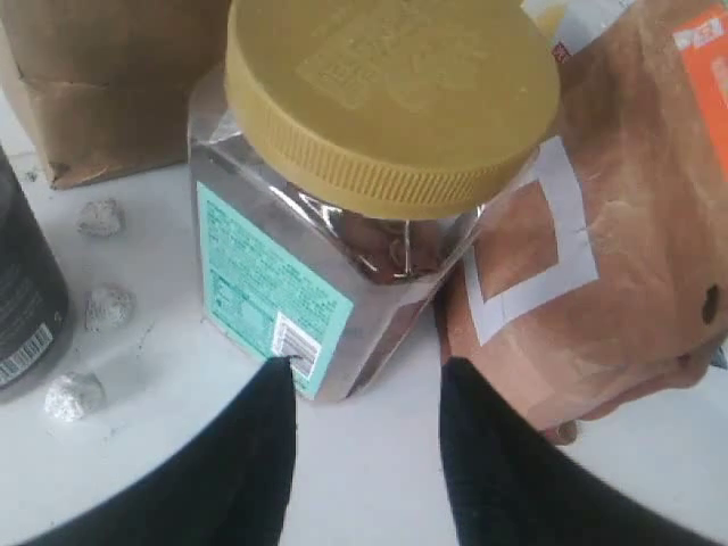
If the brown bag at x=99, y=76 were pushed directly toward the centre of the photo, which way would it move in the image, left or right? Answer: right
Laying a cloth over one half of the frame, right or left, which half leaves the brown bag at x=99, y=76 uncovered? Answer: right
